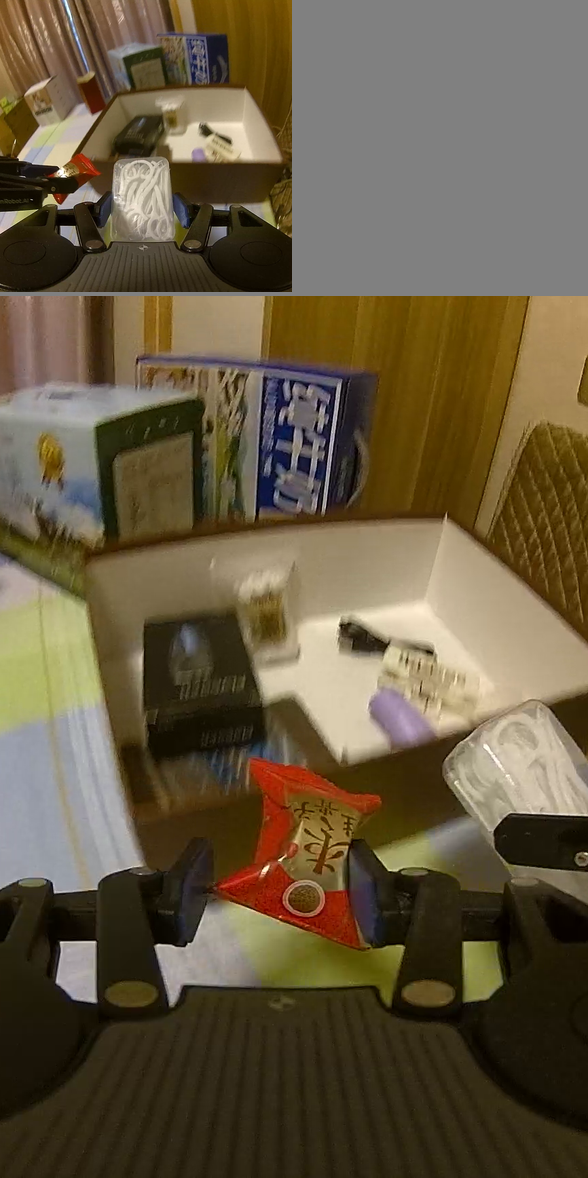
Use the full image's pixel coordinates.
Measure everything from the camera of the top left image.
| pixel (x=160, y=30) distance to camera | 113.4cm |
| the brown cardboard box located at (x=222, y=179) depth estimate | 22.0cm |
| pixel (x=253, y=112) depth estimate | 30.6cm |
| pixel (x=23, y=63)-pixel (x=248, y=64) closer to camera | pixel (x=248, y=64) |
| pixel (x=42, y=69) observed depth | 130.8cm |
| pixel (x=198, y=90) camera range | 38.2cm |
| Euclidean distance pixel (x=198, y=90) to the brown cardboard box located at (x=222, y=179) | 24.5cm |
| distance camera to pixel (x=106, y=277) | 3.8cm |
